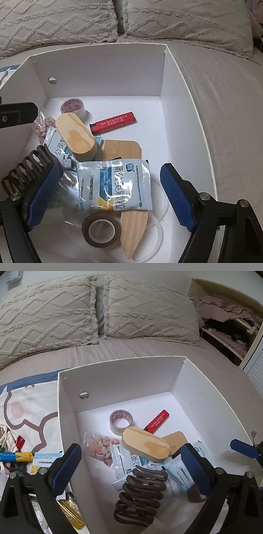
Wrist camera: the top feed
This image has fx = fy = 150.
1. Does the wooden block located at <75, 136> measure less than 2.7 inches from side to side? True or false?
True.
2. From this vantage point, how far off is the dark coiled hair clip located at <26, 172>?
About 6.8 inches.
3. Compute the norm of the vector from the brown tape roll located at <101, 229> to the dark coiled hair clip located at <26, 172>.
approx 4.7 inches
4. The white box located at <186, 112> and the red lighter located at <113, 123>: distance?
It's about 5.2 inches.
